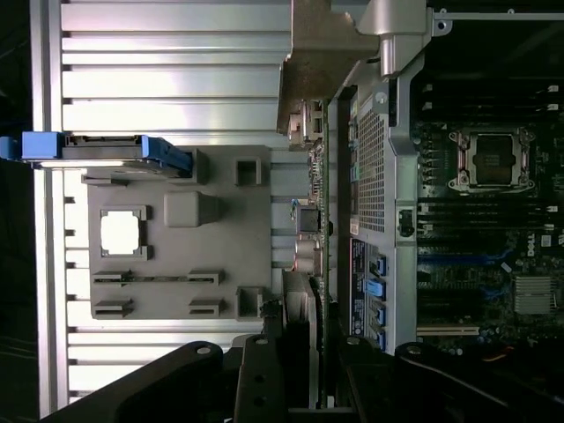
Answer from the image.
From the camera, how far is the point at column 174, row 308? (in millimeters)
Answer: 415 mm
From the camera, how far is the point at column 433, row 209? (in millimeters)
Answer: 397 mm
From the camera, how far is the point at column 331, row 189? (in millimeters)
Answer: 418 mm
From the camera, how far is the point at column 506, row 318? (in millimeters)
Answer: 406 mm
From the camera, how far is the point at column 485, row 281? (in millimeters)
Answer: 404 mm
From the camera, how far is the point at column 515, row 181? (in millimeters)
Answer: 398 mm
